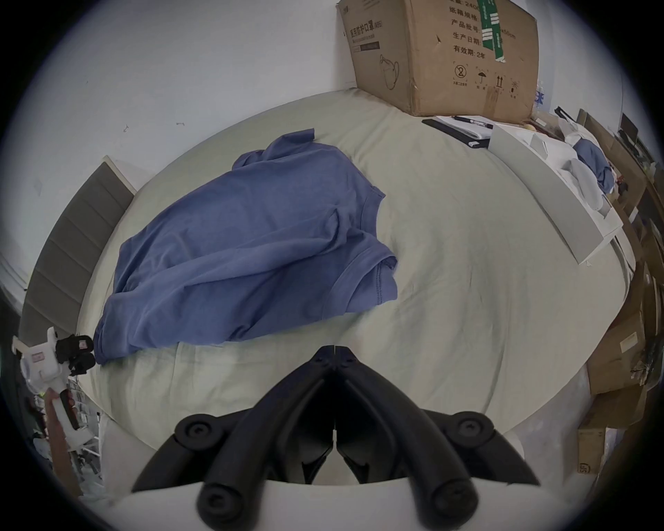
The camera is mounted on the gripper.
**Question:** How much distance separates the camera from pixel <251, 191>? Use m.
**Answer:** 0.29 metres

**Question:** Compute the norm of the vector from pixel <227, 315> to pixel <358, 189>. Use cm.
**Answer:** 22 centimetres

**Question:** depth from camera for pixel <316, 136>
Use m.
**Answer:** 0.38 metres

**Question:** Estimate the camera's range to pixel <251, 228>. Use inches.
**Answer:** 10 inches

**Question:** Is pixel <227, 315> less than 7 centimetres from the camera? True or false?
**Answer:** false

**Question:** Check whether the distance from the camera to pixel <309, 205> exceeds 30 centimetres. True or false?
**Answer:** false

